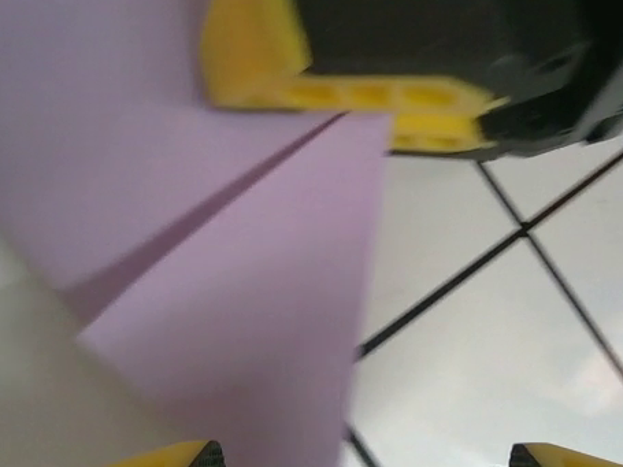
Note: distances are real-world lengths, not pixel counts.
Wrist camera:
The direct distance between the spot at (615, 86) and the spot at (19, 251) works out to 15.2 cm.
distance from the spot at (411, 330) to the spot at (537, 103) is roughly 8.4 cm
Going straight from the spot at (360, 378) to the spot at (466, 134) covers 8.2 cm.
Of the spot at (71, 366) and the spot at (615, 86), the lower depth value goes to the spot at (615, 86).
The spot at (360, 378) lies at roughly 16.8 cm from the camera.
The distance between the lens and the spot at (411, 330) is 17.7 cm.
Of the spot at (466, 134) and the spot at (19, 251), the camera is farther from the spot at (19, 251).
